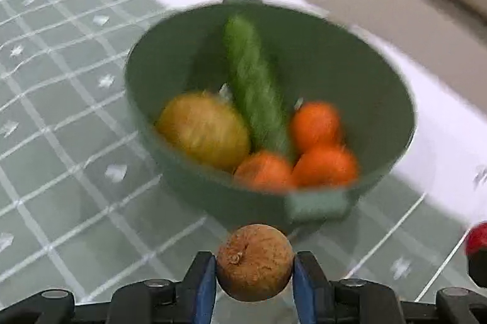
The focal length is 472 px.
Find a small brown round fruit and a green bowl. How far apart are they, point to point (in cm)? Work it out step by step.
Small brown round fruit: at (255, 264), depth ≈ 14.3 cm
Green bowl: at (195, 59), depth ≈ 36.9 cm
Gap in the image plane ≈ 12.0 cm
Depth gap = 36.9 - 14.3 = 22.6 cm
Distance = √(gap in the image plane² + depth gap²) = √(12.0² + 22.6²) = 25.6 cm
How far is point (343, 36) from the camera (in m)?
0.363
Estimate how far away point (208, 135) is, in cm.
29.5
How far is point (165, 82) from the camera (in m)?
0.348
